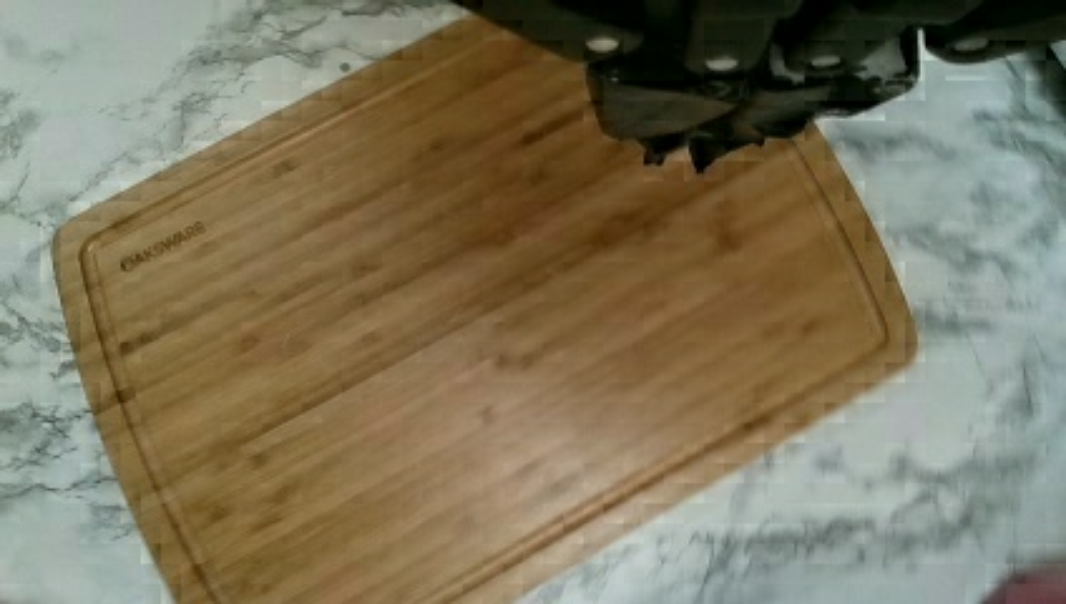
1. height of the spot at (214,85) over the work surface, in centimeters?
0.0cm
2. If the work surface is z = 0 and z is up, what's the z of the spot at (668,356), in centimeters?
1.6cm
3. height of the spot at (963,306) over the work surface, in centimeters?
0.0cm
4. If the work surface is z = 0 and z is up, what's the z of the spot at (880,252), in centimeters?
1.7cm
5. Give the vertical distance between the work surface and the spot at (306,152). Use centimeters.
1.5cm
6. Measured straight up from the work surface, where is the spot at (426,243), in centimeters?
1.7cm
